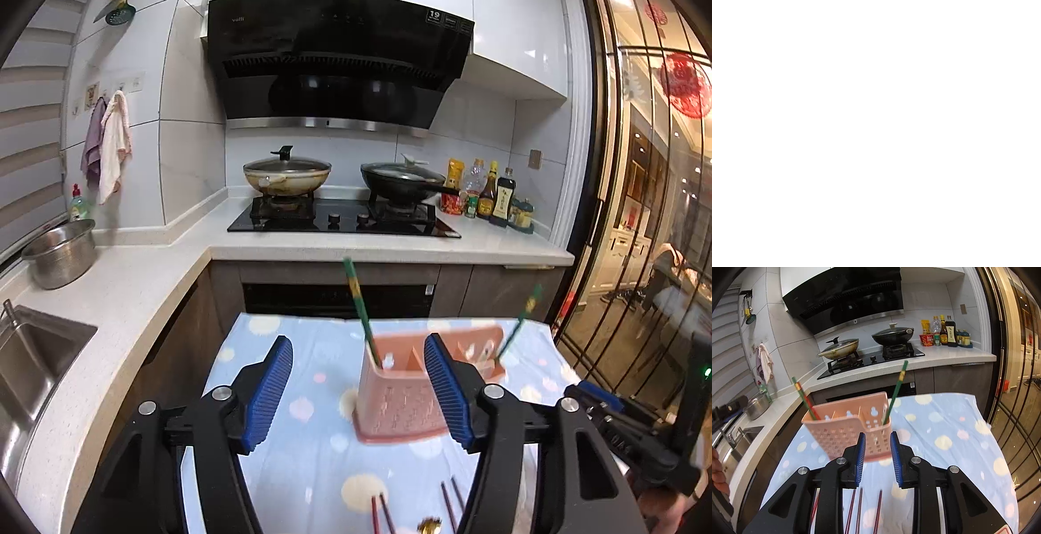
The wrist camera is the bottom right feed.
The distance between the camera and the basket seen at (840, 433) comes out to twenty-four centimetres.
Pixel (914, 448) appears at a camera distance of twenty-nine centimetres.
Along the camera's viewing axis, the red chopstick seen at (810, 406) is twenty-eight centimetres out.
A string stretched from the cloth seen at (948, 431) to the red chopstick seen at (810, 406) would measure thirty-six centimetres.
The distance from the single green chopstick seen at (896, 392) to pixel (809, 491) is twenty-two centimetres.
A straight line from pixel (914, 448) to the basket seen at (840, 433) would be eighteen centimetres long.
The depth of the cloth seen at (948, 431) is thirty-one centimetres.
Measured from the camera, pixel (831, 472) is six centimetres away.
